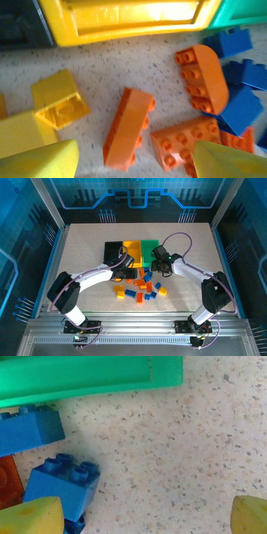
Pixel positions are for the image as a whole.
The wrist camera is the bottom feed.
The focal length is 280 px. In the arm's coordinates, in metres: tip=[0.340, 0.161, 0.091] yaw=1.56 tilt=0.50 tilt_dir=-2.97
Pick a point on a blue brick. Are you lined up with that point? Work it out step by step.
Blue brick: pixel (63, 486)
Going straight down, the gripper lands at: (158, 467)
Error right in the picture ≈ -0.048 m
Error up in the picture ≈ -0.006 m
Picture right, in the arm's axes = (cos(yaw), sin(yaw)) = (cos(1.56), sin(1.56)) = (0.011, 1.000)
Picture up, in the arm's axes = (-sin(yaw), cos(yaw)) = (-1.000, 0.011)
Move = error right × picture right + error up × picture up = -0.048 × (0.011, 1.000) + (-0.006) × (-1.000, 0.011) = (0.005, -0.048) m
Target = tip + move = (0.340, 0.161) + (0.005, -0.048) = (0.345, 0.113) m
Distance to move = √(0.005² + (-0.048)²) = 0.048 m
Lined up (within 0.02 m)? 0.048 ≥ 0.02, so no
